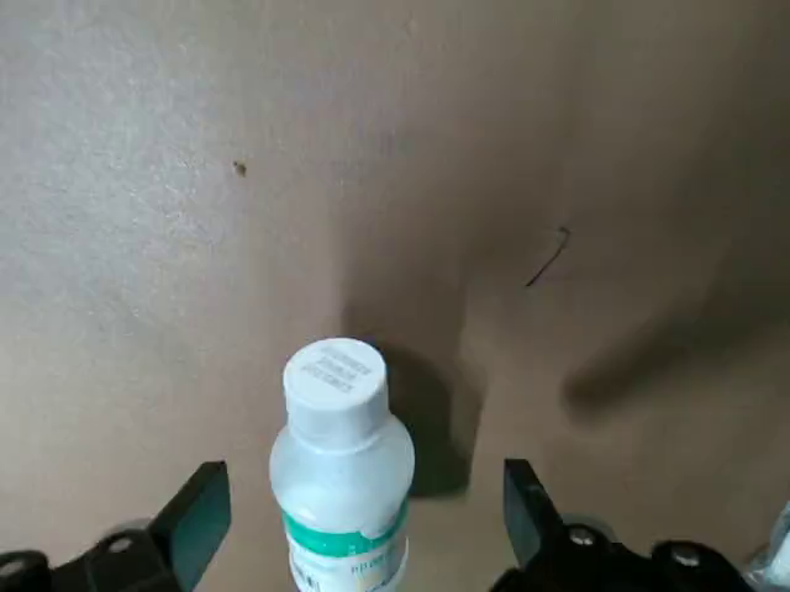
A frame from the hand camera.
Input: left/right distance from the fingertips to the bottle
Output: left 0.7cm
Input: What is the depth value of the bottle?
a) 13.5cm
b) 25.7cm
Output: a
